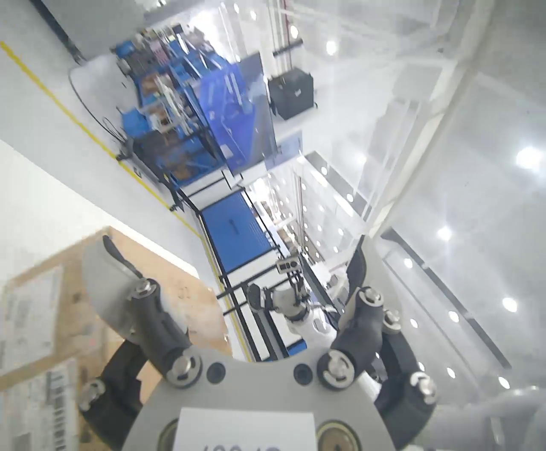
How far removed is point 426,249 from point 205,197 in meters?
5.036

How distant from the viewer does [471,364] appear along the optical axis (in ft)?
12.707

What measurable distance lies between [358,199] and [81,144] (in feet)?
17.569

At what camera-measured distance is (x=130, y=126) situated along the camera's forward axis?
2722 mm

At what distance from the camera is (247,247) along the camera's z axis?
3.599m

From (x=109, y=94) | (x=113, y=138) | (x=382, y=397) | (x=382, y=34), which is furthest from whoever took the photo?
(x=382, y=34)

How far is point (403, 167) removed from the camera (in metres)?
4.481

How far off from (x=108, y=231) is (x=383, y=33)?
5461 millimetres

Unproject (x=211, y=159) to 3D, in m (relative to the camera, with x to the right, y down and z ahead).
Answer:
(-0.823, -1.147, 3.375)

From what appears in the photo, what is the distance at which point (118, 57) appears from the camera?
12.936 feet

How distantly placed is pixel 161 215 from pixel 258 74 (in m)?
2.008

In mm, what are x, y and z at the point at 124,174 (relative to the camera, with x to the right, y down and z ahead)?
(-1448, -581, 2124)

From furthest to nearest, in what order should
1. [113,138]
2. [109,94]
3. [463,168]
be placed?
[463,168], [109,94], [113,138]

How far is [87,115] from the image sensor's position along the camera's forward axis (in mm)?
1937

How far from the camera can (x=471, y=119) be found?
3.734 meters

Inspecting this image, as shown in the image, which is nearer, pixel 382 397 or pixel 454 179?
pixel 382 397

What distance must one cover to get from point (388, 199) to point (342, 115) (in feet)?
7.369

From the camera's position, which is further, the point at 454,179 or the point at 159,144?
the point at 454,179

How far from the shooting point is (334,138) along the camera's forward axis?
4.318 metres

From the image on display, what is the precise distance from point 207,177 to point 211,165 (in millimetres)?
292

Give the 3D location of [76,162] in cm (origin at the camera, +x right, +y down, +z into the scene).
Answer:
(-140.9, -50.7, 148.7)

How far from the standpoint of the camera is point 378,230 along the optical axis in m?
5.357
